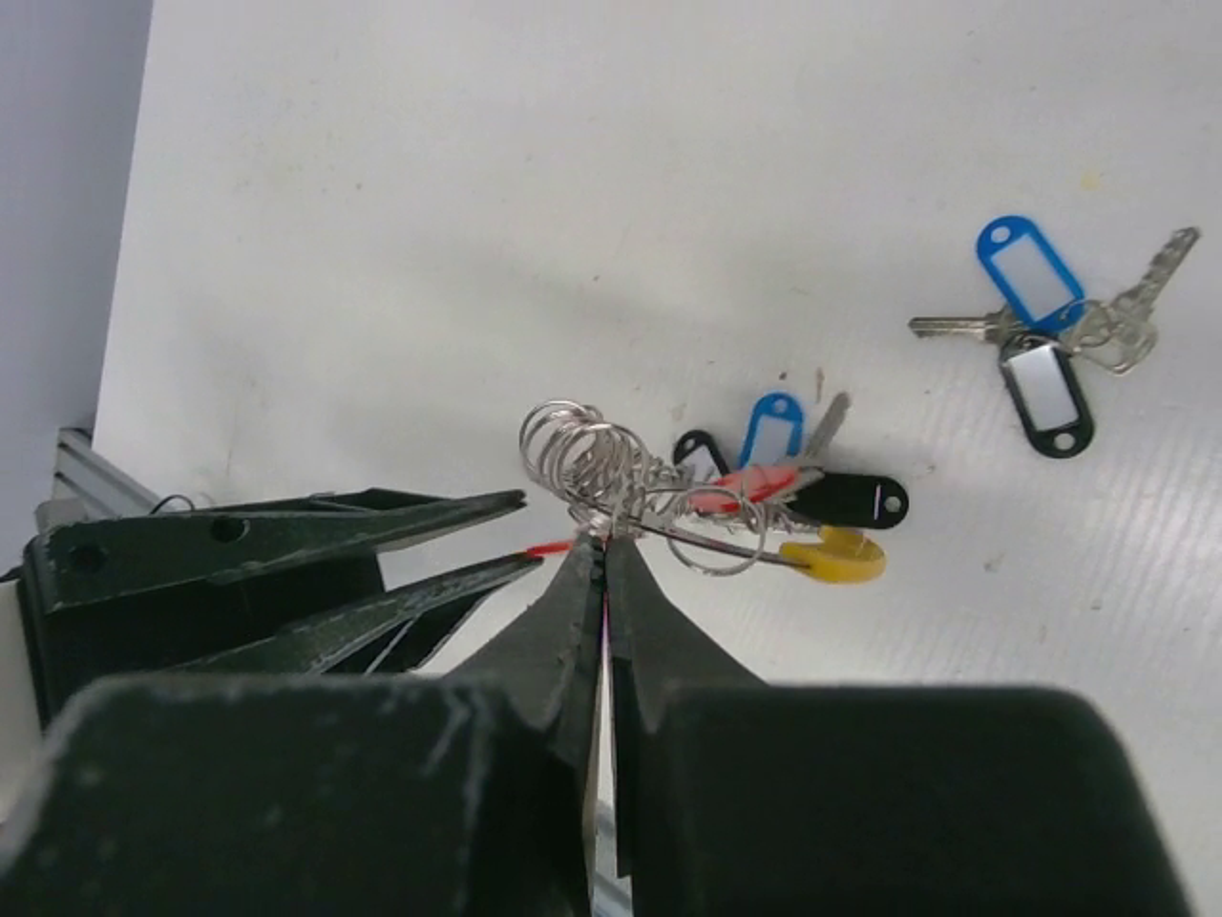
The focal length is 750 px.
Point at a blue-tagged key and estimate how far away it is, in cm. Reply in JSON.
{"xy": [1020, 258], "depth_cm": 27.4}
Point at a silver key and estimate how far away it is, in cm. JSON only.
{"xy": [999, 325], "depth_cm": 27.9}
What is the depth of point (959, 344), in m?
0.287
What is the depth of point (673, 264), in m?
0.352
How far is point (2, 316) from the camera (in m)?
0.628
